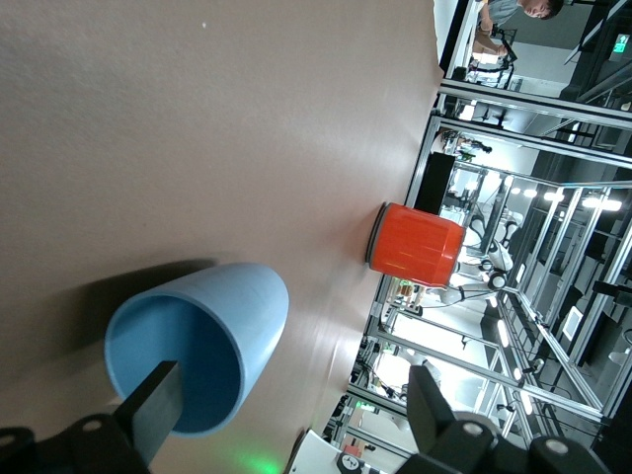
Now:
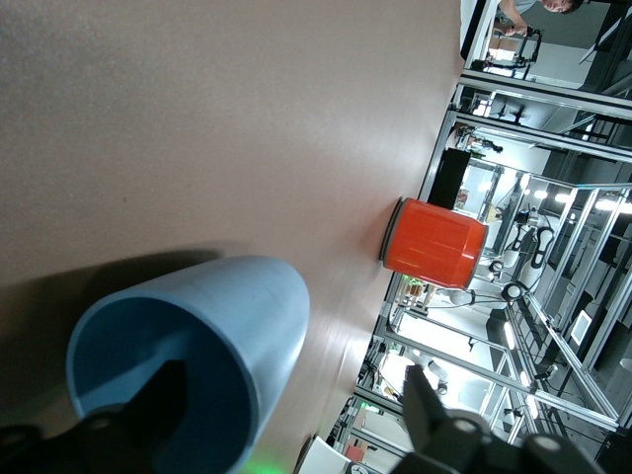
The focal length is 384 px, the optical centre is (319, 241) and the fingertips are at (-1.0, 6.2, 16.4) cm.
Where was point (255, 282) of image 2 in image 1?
[244, 284]
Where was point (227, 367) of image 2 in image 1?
[222, 352]
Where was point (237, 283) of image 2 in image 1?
[230, 285]
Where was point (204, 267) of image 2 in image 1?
[204, 272]
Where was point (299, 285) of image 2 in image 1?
[279, 286]
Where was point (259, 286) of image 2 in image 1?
[247, 287]
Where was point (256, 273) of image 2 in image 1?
[244, 277]
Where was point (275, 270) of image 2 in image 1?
[259, 274]
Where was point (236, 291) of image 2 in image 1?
[228, 291]
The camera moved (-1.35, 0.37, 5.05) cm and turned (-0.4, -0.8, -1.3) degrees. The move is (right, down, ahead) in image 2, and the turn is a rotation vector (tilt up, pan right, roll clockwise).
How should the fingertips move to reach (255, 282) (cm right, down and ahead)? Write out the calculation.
Same point in image 1: (244, 284)
Lens distortion: small
With the camera's turn undone = (244, 284) rotated by (0.4, 0.8, 1.3) degrees = (249, 280)
Parallax in x = 249 - 255 = -6 px, too small to triangulate
Estimated depth: about 17.2 cm
Right of the camera = (x - centre x) * depth / focal length = (255 - 319) * 17.2 / 384 = -2.9 cm
Down from the camera = (y - centre y) * depth / focal length = (282 - 241) * 17.2 / 384 = 1.8 cm
From the fingertips = (right, down, depth) - fingertips = (-2.9, 1.8, 17.2) - (-1.0, 6.2, 16.4) = (-1.9, -4.4, 0.8) cm
If I closed now, would that point be between the fingertips? no
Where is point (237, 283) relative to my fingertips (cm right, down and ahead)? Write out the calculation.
Same point in image 1: (230, 285)
Lens distortion: small
With the camera's turn undone = (230, 285) rotated by (0.4, 0.8, 1.3) degrees = (235, 280)
Parallax in y = 280 - 283 = -3 px, too small to triangulate
Estimated depth: about 16.0 cm
Right of the camera = (x - centre x) * depth / focal length = (237 - 319) * 16.0 / 384 = -3.4 cm
Down from the camera = (y - centre y) * depth / focal length = (283 - 241) * 16.0 / 384 = 1.8 cm
From the fingertips = (right, down, depth) - fingertips = (-3.4, 1.8, 16.0) - (-1.0, 6.2, 16.4) = (-2.4, -4.4, -0.4) cm
If I closed now, would that point be between the fingertips? no
